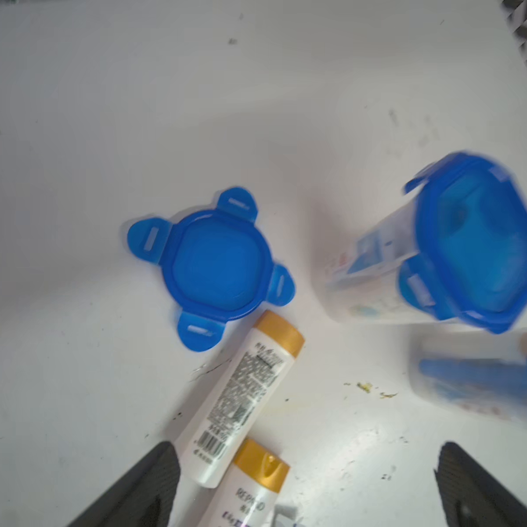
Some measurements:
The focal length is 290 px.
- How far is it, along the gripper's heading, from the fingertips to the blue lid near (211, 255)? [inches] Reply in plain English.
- The blue lid near (211, 255) lies ahead of the gripper tips, along the gripper axis, by 6.4in.
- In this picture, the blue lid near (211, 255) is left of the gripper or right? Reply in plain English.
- The blue lid near (211, 255) is positioned to the gripper's left.
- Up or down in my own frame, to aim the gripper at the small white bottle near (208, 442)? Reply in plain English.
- In the end effector's frame, the vertical direction toward the small white bottle near (208, 442) is down.
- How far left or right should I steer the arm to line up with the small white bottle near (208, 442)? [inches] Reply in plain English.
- The off-center distance of the small white bottle near (208, 442) from the gripper centerline is 2.4in left.
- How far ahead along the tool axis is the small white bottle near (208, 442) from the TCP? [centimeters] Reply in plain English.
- Along the gripper's pointing direction, the small white bottle near (208, 442) lies ahead of the fingertips by 7.4cm.
